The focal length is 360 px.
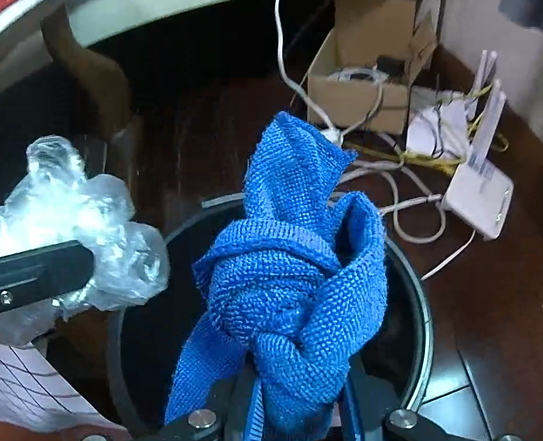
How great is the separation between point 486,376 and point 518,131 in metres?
0.50

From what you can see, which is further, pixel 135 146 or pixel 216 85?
pixel 216 85

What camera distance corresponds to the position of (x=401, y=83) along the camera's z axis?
721 mm

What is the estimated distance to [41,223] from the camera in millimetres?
115

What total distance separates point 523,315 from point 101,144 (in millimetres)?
831

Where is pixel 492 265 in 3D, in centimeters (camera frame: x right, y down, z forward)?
(34.8, 6.5, 48.8)

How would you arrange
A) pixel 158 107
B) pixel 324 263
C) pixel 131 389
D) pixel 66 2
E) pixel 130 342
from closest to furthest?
pixel 324 263, pixel 131 389, pixel 130 342, pixel 66 2, pixel 158 107

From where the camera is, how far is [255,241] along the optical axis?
10.2cm

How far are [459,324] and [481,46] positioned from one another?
613mm

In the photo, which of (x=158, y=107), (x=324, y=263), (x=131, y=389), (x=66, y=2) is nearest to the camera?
(x=324, y=263)

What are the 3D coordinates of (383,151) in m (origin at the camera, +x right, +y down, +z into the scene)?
(0.211, -0.136, 0.656)

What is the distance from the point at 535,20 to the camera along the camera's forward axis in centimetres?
32.4

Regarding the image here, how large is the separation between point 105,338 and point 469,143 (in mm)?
699

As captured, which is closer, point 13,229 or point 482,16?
point 13,229

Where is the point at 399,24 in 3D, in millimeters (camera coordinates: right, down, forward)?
(292, -476, 730)

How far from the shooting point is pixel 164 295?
12.32 inches

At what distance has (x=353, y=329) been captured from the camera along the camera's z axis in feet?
0.28

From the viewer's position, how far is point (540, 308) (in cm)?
42.9

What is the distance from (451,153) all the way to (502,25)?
0.32 m

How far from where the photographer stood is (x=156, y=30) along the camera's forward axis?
85.2cm

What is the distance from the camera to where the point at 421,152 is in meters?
0.62

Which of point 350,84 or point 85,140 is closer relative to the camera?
point 350,84

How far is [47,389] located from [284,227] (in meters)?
0.34
